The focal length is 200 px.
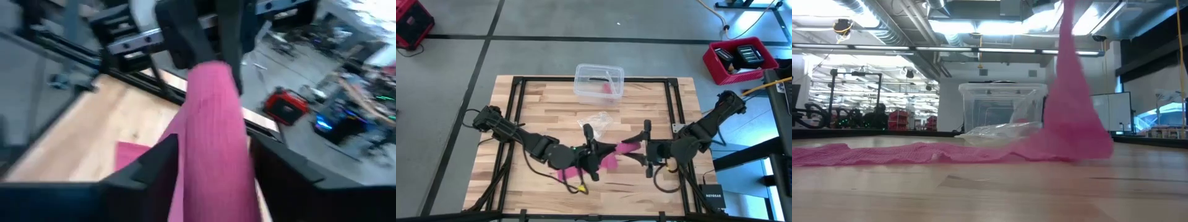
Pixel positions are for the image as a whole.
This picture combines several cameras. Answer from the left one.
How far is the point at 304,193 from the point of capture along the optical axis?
0.06 meters

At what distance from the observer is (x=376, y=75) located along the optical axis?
295.9cm

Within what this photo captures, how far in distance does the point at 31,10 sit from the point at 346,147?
3.76 m

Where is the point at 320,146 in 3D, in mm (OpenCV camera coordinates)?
(1700, 509, 2748)

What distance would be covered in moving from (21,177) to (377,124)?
359.6cm

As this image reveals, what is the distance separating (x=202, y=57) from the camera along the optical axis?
0.431 ft

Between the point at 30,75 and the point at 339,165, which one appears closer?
the point at 30,75

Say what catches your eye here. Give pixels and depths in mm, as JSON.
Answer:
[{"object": "roll", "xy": [212, 111], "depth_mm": 94}]

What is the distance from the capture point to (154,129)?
0.60 meters

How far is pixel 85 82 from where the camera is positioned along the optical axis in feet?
1.96

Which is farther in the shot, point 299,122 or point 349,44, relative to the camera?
point 349,44

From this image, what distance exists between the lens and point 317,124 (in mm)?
3052

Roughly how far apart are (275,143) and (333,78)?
12.301ft

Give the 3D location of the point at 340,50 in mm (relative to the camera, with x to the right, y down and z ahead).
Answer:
(3231, -1334, 4487)

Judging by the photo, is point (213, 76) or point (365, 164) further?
point (365, 164)

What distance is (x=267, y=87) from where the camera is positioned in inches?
131.90

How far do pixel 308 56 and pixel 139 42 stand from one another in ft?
19.05

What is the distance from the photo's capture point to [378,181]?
2756mm
